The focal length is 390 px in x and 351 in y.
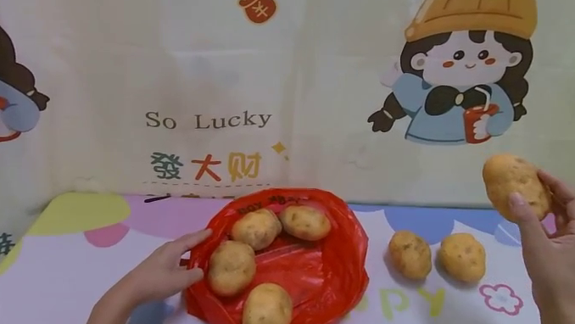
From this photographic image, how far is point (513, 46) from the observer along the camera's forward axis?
636 mm

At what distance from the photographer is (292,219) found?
0.668 meters

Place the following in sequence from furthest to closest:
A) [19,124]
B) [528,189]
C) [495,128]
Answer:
[495,128] > [19,124] > [528,189]

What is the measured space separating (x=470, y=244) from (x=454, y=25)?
1.278 ft

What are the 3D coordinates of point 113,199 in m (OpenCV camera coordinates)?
(-0.371, 0.088, 0.853)

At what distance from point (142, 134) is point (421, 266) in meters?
0.511

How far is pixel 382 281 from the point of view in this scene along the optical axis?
620mm

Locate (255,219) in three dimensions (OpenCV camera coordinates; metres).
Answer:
(-0.052, 0.104, 0.650)

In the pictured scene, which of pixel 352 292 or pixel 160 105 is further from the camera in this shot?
pixel 160 105

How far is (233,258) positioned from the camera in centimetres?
57.5

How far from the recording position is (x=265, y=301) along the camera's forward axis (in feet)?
1.681

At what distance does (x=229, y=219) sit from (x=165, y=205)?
168 mm

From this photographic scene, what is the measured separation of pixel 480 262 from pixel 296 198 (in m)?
0.309

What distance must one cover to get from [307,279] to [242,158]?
260 millimetres

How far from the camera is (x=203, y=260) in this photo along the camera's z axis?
593 millimetres

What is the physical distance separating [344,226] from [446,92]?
0.314 m

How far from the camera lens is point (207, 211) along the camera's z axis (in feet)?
2.446

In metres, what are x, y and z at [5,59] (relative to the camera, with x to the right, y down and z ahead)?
(-0.411, -0.165, 0.567)

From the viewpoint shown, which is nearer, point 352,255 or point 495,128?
point 352,255

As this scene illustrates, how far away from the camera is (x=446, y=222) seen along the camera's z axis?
0.792 meters

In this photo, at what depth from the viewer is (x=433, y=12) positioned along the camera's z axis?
59.3 centimetres

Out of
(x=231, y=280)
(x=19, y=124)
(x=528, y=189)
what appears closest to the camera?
(x=528, y=189)
